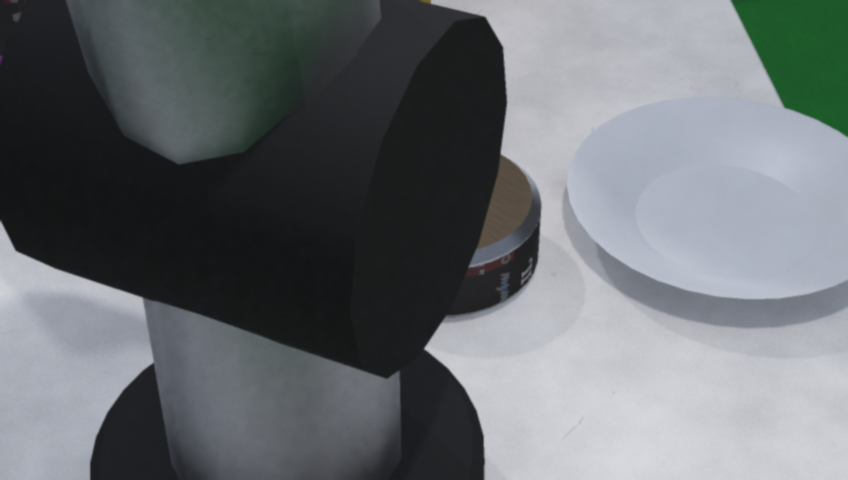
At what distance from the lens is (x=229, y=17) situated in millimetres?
343

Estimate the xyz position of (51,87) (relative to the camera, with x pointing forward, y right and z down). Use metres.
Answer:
(0.393, -0.100, -0.041)

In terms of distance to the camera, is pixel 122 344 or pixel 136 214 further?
pixel 122 344

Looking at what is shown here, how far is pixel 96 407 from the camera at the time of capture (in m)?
0.571

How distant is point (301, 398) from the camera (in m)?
0.442

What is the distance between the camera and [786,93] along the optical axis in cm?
210.9

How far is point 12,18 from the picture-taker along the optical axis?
64.6cm

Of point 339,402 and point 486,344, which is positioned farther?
point 486,344

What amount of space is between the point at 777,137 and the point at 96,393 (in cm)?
32.9

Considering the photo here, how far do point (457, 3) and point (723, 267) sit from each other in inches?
9.79

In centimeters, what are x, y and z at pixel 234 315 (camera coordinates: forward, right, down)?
(40.1, -5.2, 2.1)

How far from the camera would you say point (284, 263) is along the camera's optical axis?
1.234 ft

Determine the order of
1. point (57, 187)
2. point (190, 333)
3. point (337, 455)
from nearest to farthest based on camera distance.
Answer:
point (57, 187) < point (190, 333) < point (337, 455)

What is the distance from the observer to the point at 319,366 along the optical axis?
0.435 meters

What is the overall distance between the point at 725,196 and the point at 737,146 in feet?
0.108

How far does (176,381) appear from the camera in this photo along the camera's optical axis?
452 mm

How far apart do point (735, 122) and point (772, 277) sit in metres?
0.100

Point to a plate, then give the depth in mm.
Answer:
(718, 196), 663 mm
